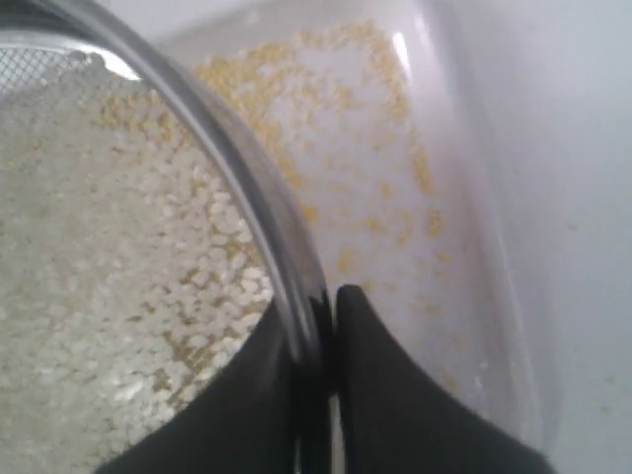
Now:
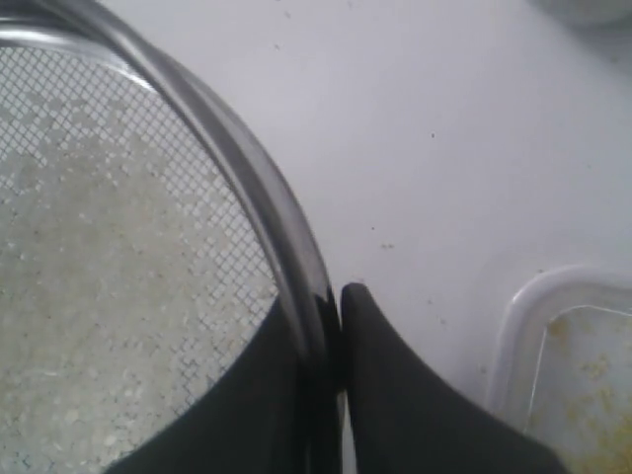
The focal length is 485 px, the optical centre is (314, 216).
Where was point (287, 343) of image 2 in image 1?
on the gripper
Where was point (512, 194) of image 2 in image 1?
out of view
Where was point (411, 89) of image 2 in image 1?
out of view
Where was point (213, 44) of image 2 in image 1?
out of view
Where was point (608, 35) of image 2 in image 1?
out of view
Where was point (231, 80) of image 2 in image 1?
out of view
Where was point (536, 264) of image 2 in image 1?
out of view
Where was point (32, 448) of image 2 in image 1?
out of view
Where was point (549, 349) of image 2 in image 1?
out of view
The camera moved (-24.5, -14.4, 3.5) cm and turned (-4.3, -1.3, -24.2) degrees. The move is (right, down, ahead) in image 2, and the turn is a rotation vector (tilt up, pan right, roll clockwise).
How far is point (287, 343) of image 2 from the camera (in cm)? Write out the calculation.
Same point in image 1: it moves with the camera, so can't triangulate
Depth by eye ≈ 9.1 cm
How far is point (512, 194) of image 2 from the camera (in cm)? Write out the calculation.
Same point in image 1: out of view, so can't triangulate
Depth by eye ≈ 19.1 cm
